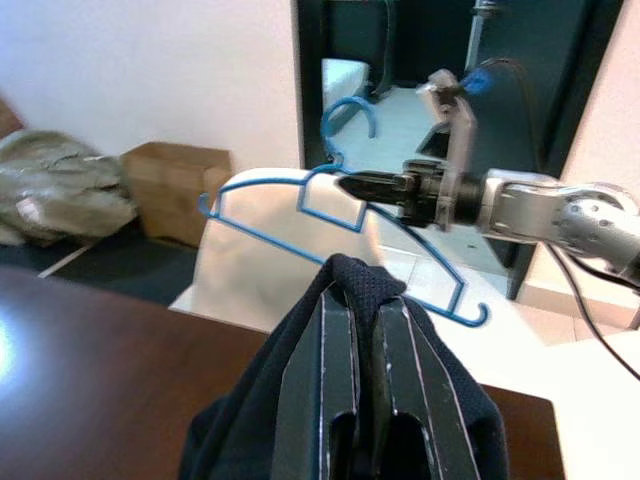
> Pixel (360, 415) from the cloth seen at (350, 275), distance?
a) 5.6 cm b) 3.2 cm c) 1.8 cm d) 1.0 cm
b)
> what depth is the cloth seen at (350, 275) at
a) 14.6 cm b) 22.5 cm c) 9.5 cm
c)
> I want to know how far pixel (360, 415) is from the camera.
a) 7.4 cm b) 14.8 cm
a)
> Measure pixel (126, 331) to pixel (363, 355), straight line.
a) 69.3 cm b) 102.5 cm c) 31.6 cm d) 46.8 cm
d)
